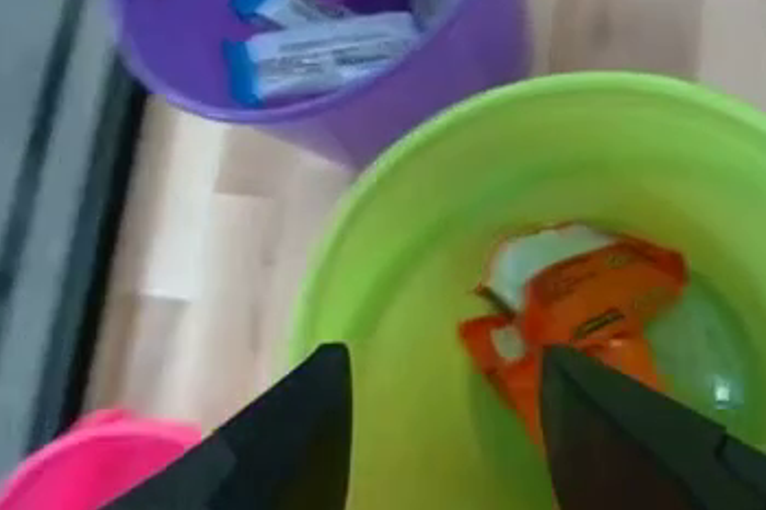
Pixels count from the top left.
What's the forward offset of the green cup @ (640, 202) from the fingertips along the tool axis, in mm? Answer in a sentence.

The gripper's remaining advance to be level with the green cup @ (640, 202) is 124 millimetres.

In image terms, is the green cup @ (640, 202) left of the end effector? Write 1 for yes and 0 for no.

0

